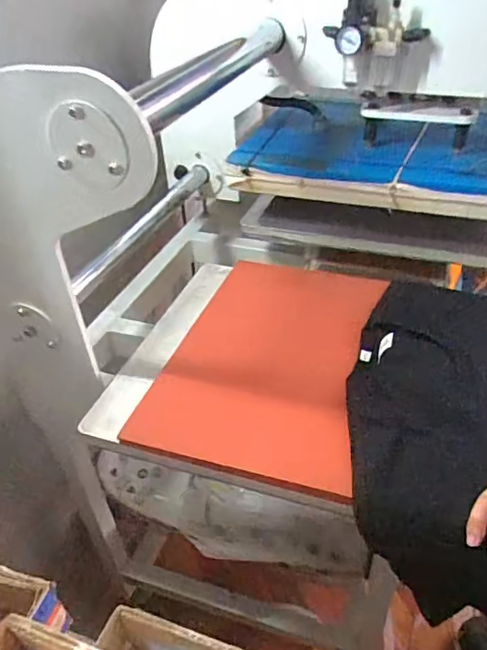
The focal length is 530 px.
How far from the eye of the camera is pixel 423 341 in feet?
2.321

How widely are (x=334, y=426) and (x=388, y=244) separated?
1.527 feet

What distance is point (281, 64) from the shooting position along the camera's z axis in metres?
0.920

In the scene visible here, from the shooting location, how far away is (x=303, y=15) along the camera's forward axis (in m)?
0.851

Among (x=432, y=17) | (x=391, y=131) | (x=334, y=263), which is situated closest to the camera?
(x=432, y=17)

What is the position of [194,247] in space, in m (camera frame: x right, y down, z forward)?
(-0.113, -0.179, 1.245)

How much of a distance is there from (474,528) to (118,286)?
0.870 meters

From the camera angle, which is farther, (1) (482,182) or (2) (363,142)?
(2) (363,142)

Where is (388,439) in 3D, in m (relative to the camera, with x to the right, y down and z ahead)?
(0.160, 0.127, 0.576)

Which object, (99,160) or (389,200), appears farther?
(389,200)

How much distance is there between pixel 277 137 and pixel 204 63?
37.4cm

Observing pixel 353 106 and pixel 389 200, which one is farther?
pixel 353 106

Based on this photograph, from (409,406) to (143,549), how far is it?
93.5 cm

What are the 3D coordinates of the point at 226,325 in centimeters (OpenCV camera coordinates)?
(-2.4, 0.2, 76.6)

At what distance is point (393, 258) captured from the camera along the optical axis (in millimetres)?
1009

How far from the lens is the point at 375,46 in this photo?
31.97 inches

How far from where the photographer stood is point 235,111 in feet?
3.359

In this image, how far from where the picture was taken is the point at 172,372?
679 millimetres

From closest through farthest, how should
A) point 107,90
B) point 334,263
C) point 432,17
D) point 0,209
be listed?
point 107,90
point 0,209
point 432,17
point 334,263

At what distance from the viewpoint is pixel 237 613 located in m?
1.133

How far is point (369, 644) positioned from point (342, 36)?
1116 mm

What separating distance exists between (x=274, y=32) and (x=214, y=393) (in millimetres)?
592

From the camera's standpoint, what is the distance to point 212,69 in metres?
0.681
